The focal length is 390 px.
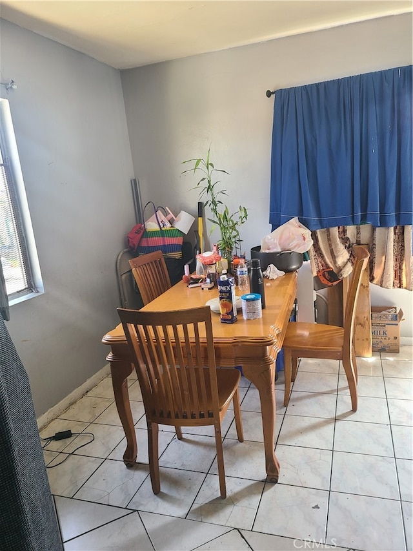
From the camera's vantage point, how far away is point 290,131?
290cm

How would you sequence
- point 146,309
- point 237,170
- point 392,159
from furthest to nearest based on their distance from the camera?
1. point 237,170
2. point 392,159
3. point 146,309

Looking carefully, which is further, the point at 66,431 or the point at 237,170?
the point at 237,170

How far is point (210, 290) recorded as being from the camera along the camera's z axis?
101 inches

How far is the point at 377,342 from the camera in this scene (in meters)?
3.05

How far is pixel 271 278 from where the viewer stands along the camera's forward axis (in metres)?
2.64

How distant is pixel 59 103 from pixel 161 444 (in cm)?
233

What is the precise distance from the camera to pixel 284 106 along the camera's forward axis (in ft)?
9.58

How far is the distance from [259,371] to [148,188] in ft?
7.57

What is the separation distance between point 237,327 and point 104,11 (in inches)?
76.9

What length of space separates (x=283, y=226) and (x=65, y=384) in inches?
76.3

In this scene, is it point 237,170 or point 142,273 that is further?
point 237,170

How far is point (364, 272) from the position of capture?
2.92m

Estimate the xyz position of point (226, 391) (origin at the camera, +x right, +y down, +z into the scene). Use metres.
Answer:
(0.10, 0.55, 1.86)

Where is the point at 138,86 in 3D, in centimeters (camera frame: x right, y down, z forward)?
(-59, -164, 336)

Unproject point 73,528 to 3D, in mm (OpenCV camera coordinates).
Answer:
(-584, 1113, 1704)

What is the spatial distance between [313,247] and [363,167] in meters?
0.68

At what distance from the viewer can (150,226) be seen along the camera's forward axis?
3414 mm

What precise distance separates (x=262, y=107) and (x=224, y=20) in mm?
710

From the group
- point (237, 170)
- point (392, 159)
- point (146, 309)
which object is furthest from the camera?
point (237, 170)

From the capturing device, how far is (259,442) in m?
2.15

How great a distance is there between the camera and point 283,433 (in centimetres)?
220

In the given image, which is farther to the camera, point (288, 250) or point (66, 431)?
point (288, 250)
